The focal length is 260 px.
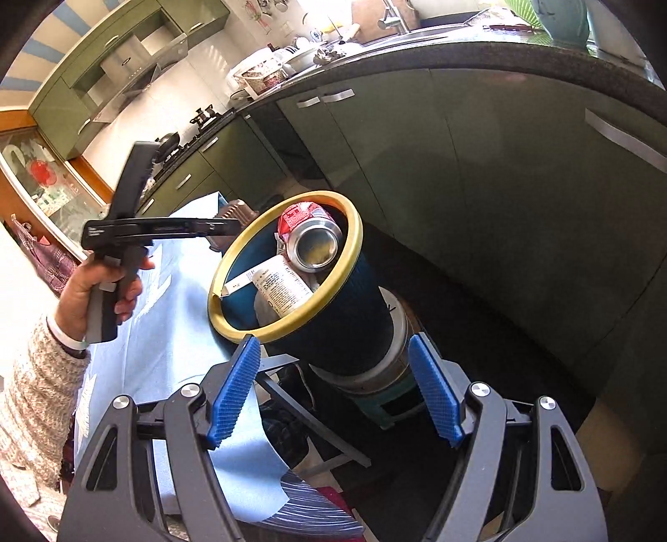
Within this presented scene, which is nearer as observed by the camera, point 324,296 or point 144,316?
point 324,296

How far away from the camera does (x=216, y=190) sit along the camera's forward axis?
1723 millimetres

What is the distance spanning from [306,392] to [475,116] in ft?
2.987

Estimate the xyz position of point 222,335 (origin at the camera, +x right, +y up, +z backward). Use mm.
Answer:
(-126, -70, -277)

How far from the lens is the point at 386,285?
3.189ft

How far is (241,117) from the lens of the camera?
4.957 ft

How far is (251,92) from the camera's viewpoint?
987mm

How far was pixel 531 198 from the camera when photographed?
299 mm

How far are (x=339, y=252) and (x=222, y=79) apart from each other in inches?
93.68

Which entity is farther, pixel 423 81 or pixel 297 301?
pixel 423 81

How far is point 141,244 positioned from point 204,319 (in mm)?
143

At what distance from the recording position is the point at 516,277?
478 millimetres

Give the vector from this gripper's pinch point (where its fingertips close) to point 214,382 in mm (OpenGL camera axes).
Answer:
(-43, -2, 50)

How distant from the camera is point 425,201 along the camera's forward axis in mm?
610

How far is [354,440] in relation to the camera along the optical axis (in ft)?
2.300

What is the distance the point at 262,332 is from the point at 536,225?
1.453 ft

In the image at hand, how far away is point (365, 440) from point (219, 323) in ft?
2.152

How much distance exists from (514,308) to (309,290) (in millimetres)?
598

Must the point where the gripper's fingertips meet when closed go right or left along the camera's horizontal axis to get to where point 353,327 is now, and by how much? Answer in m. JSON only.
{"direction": "right", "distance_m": 0.027}

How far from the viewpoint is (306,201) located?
1.207 ft

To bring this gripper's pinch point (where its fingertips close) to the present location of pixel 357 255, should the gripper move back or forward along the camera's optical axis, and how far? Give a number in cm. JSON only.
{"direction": "forward", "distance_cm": 12.5}

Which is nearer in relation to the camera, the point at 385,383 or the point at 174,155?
the point at 385,383

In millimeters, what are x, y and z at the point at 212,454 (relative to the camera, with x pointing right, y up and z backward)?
(-106, -160, -171)

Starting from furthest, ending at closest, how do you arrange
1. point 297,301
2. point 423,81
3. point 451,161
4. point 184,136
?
point 184,136
point 451,161
point 423,81
point 297,301

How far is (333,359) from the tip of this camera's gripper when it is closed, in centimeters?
25.3

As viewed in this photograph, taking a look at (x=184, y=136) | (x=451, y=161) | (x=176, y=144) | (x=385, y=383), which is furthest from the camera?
(x=184, y=136)

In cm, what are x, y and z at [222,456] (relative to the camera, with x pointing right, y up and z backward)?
(-9.8, -16.3, -17.5)
